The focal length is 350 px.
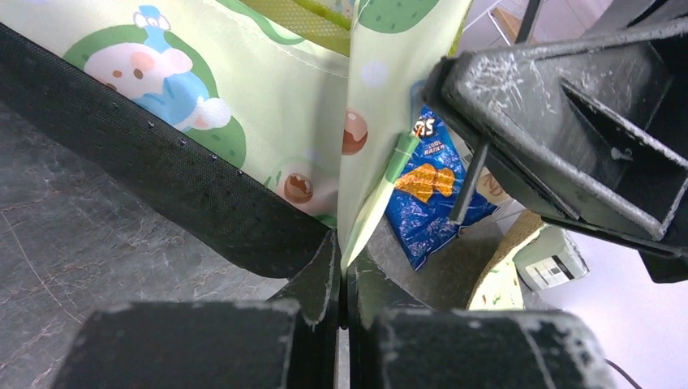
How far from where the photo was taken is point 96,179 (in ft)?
1.013

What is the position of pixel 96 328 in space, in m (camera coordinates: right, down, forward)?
(-0.024, 0.013, 0.032)

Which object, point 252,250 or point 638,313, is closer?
point 252,250

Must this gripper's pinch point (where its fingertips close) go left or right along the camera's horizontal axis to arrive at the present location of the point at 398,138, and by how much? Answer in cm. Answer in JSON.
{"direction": "right", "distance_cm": 1.9}

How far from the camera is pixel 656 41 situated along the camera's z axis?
0.105 metres

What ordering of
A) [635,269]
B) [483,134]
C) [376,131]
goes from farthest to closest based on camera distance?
[635,269] > [376,131] > [483,134]

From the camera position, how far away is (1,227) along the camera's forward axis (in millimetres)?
255

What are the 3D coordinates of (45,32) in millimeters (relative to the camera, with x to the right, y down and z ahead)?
(-130, -69, 148)

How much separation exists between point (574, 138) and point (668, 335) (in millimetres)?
882

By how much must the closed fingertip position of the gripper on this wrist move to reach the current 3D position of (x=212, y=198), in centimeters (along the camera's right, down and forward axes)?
(-6.1, -1.7, 1.2)

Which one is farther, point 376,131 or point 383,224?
point 383,224

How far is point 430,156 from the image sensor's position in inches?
21.80

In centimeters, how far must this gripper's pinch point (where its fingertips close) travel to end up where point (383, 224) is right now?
38.5

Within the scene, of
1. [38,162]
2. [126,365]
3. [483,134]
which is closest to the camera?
[126,365]

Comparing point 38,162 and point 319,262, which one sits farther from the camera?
point 38,162

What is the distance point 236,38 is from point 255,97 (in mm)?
27

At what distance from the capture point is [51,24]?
0.483 feet

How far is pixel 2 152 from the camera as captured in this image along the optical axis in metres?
0.275

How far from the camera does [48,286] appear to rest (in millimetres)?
257

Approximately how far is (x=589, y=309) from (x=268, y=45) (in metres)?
0.894

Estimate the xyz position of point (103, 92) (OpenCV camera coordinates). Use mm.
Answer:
(-108, -45, 152)

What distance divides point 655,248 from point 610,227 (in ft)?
0.049

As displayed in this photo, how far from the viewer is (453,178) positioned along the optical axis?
0.549 meters

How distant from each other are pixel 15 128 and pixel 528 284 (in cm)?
82.9

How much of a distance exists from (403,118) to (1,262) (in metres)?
0.304

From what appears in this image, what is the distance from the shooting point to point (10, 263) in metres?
0.250

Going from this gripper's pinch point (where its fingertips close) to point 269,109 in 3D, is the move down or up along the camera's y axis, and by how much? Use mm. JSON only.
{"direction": "up", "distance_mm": 56}
